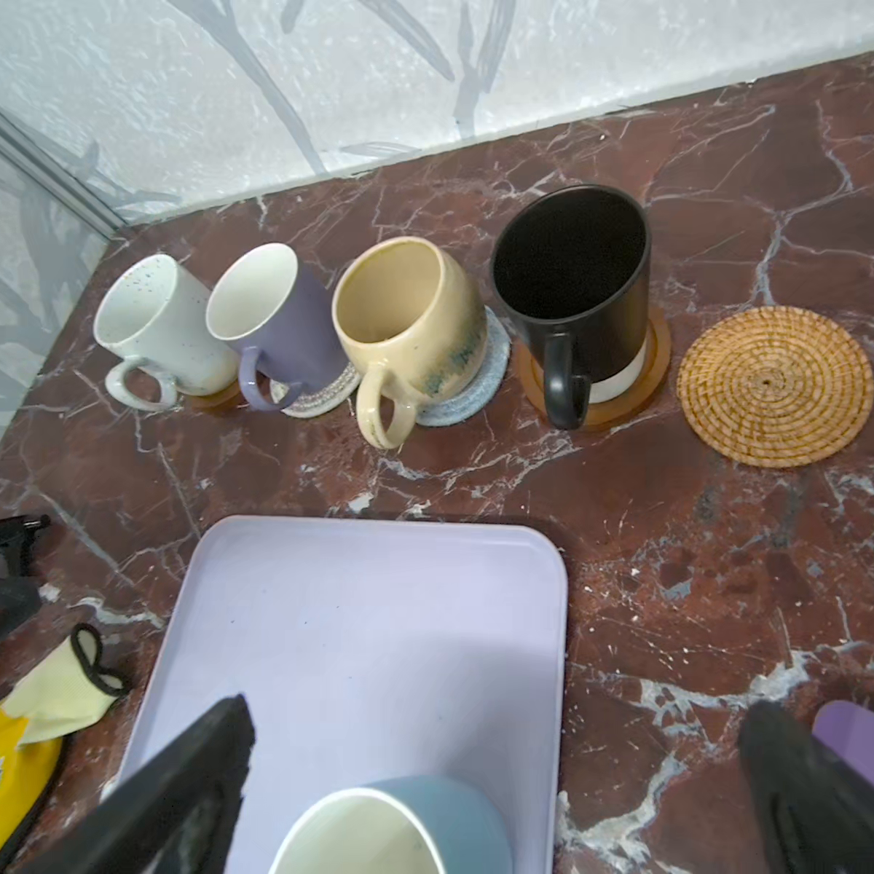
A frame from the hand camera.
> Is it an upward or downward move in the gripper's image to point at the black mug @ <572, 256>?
Up.
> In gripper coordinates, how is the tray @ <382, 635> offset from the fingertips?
0.067 m to the left, then 0.170 m down, then 0.179 m forward.
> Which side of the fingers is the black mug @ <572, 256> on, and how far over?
0.057 m to the right.
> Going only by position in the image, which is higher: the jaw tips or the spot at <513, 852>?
The jaw tips.
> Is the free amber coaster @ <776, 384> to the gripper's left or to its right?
Right.
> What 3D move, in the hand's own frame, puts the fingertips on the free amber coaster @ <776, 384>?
0.182 m to the right, then 0.021 m down, then 0.223 m forward.
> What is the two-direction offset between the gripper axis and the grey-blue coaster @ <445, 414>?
0.028 m to the left, then 0.068 m down.
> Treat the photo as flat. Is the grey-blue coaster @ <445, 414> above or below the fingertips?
Above.
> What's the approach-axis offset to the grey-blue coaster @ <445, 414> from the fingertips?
About 0.288 m.
